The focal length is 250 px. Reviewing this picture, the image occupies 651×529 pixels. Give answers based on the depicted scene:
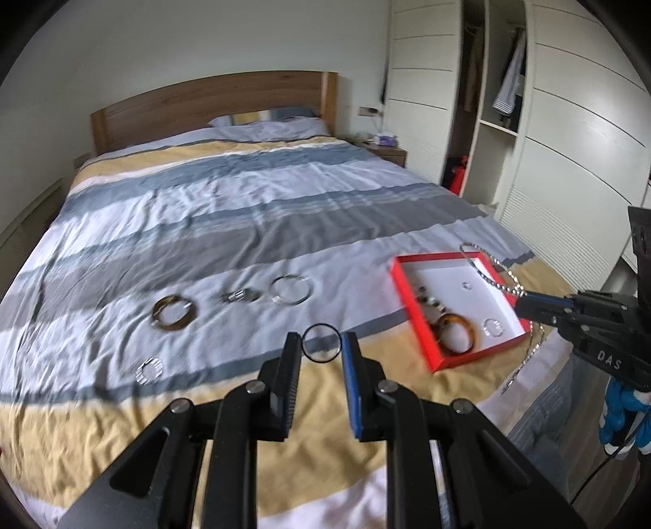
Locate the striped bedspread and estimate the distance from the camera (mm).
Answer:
[244,195], 690 mm

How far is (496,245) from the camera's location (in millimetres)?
529

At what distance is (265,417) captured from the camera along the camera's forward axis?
6.7 centimetres

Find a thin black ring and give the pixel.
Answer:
(322,326)

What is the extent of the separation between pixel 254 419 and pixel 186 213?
2.203 ft

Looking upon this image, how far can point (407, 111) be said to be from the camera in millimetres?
1573

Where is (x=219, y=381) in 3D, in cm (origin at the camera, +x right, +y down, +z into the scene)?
(-12.7, 13.3, 26.8)

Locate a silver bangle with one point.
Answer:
(290, 290)

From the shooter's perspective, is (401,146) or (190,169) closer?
(190,169)

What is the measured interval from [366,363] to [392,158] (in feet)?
6.467

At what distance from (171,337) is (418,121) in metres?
1.967

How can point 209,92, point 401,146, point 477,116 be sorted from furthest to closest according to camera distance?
point 401,146, point 209,92, point 477,116

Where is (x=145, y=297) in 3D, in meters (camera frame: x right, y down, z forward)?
(-0.311, 0.042, 0.357)

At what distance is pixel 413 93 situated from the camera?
56.21 inches

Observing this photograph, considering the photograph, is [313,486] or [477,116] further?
[477,116]

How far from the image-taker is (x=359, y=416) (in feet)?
0.221

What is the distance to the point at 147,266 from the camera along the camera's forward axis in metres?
0.421

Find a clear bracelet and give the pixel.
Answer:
(149,369)

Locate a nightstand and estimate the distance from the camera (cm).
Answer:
(383, 151), 169.5 cm

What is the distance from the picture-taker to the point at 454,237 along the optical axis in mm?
537

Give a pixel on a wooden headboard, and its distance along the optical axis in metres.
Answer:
[212,102], 1.278 metres

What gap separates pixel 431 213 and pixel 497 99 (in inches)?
42.63

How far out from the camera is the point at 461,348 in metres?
0.323
